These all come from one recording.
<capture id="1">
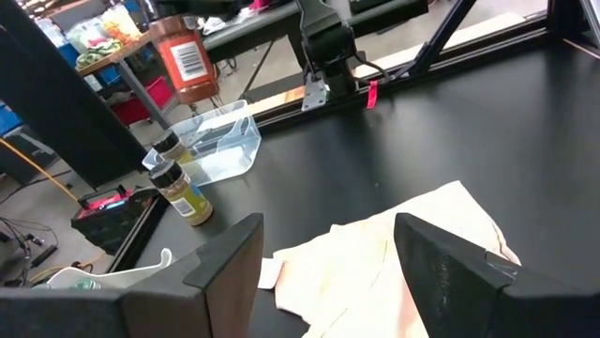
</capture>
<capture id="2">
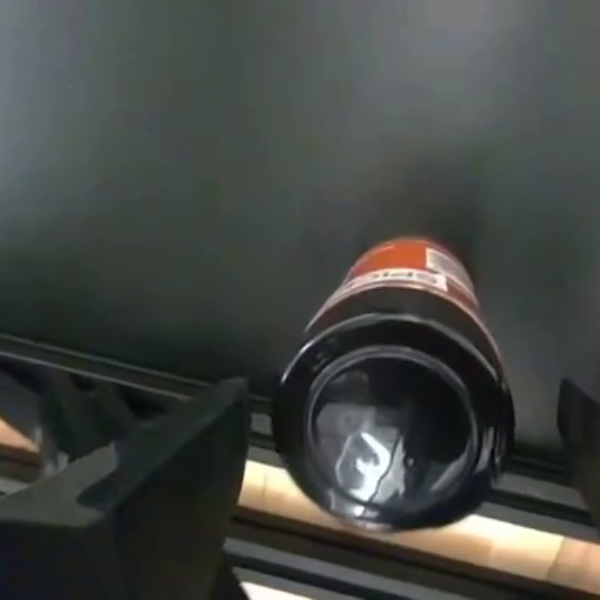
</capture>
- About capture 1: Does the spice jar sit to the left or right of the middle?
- Left.
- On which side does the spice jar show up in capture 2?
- Right.
